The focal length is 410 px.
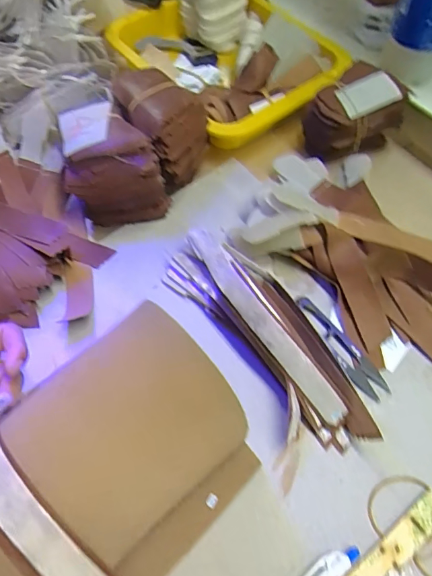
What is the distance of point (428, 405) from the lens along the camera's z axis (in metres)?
0.32

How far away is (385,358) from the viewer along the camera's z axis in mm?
338

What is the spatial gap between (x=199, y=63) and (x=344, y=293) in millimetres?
352

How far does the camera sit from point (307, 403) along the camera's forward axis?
307 millimetres

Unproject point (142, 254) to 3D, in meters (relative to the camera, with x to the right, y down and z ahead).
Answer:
(-0.071, -0.032, 0.397)

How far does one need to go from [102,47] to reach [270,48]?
20.2 cm

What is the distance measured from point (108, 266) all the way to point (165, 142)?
12.6cm

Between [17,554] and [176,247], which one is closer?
[17,554]

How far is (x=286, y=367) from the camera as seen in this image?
1.005 feet

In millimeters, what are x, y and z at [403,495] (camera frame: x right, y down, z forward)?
(132, 146, 290)

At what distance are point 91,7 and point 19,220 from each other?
0.28 metres

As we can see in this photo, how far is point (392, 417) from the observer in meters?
0.32

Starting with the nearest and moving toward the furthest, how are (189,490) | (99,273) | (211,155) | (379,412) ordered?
(189,490), (379,412), (99,273), (211,155)

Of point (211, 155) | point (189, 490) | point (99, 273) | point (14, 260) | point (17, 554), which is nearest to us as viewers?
point (17, 554)

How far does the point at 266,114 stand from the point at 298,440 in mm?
315

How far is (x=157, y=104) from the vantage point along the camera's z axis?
1.227ft

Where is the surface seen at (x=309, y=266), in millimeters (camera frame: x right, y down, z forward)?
(84, -19, 369)

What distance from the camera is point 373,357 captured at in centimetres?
34.0

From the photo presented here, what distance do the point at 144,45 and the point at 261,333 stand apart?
43.3 centimetres

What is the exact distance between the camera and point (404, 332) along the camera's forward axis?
346 mm

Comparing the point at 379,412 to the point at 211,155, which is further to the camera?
the point at 211,155

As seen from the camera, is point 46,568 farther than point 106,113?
No

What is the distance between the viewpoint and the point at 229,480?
0.954 ft
